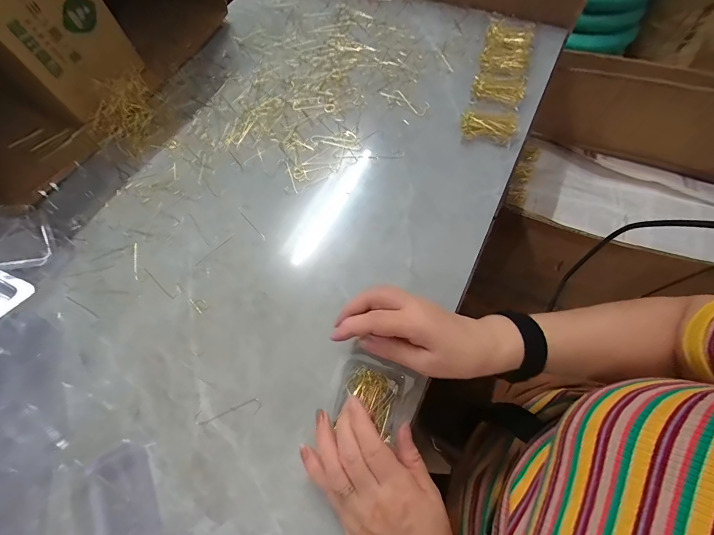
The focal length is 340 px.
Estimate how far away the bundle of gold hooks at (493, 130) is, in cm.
45.8
